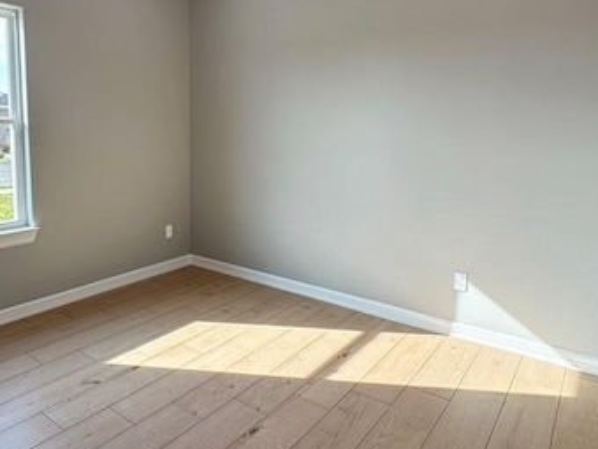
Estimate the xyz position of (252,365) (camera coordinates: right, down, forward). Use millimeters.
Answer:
(-288, 761, 2650)

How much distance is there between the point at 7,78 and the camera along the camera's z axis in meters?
2.69

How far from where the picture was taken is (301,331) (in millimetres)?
3114

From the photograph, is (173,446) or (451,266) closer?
(173,446)

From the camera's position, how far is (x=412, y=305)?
3.32 m

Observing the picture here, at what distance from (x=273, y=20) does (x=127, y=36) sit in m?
1.16

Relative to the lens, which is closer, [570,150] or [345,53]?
[570,150]

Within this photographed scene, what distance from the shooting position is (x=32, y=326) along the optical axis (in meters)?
2.85

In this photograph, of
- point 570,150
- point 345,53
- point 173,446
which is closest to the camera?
point 173,446

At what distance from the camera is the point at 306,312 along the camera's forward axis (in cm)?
343

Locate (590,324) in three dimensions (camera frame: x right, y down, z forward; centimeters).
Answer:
(146, 49, 283)

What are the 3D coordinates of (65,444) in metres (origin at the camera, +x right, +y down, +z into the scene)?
(-0.98, 0.90, 1.87)

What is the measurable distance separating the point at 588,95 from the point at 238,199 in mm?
2426

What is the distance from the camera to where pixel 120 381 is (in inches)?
93.0

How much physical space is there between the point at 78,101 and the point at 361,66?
2.03 meters

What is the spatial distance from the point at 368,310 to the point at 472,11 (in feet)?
6.61

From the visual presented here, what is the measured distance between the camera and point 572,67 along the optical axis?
2635mm

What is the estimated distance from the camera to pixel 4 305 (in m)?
2.84

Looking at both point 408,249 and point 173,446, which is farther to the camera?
point 408,249

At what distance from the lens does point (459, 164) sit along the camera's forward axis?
301 centimetres

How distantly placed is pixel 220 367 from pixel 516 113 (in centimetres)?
215

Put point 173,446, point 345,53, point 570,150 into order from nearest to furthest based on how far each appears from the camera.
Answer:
point 173,446 < point 570,150 < point 345,53

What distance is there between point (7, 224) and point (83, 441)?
5.52 feet
